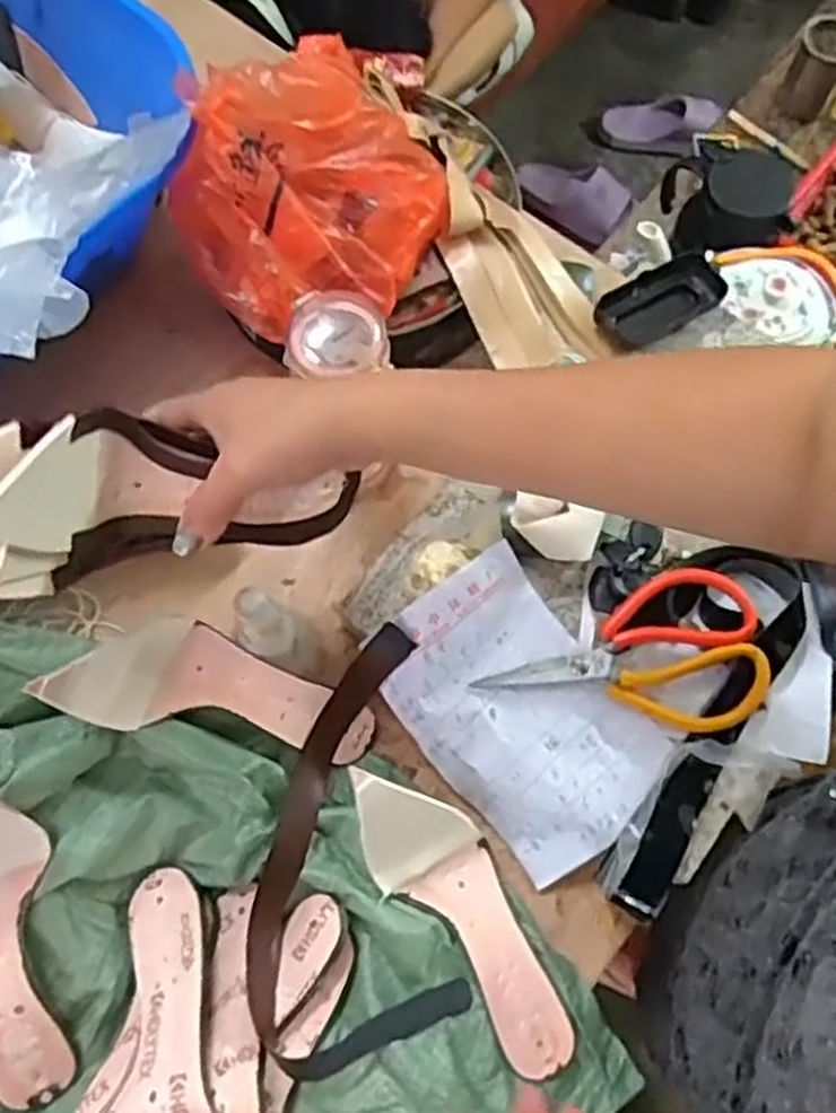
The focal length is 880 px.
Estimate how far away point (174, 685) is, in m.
0.552
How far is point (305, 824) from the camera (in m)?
0.556
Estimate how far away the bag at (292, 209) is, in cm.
66.4
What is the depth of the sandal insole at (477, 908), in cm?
57.5
